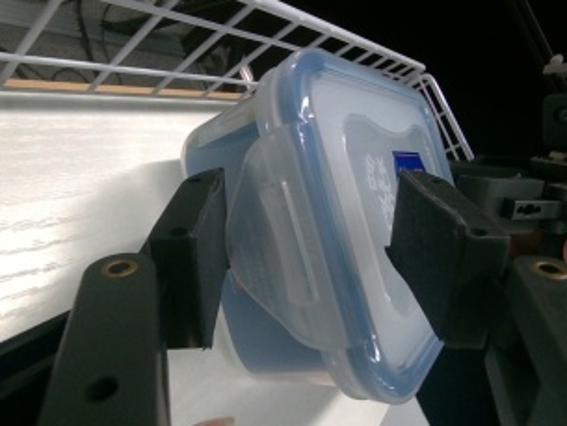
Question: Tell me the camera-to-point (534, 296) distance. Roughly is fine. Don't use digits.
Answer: seven centimetres

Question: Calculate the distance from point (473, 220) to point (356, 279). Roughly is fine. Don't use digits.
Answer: five centimetres

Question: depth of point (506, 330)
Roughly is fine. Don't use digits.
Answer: seven centimetres

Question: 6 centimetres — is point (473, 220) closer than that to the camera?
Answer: no

